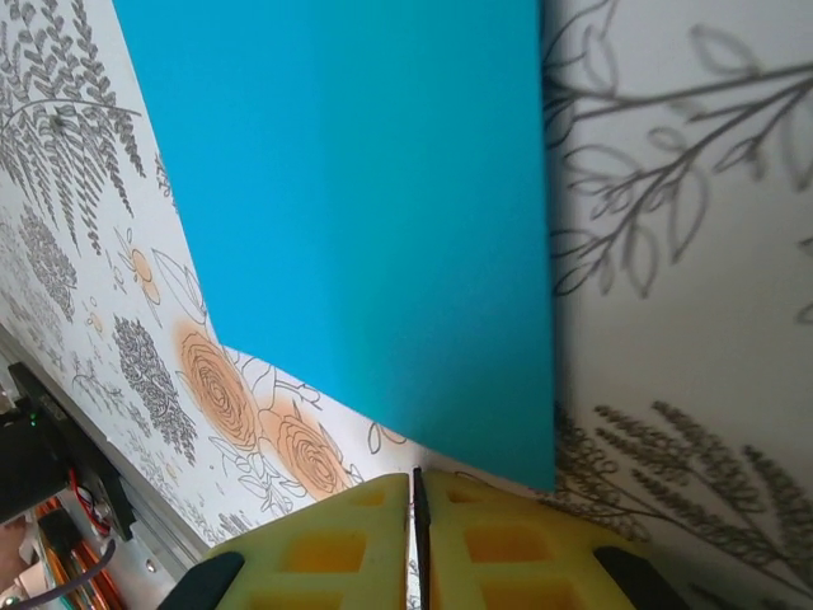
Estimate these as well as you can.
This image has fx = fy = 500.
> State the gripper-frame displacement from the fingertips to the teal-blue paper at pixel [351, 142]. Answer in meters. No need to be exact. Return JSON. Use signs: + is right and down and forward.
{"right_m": -0.01, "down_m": -0.06, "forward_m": 0.01}
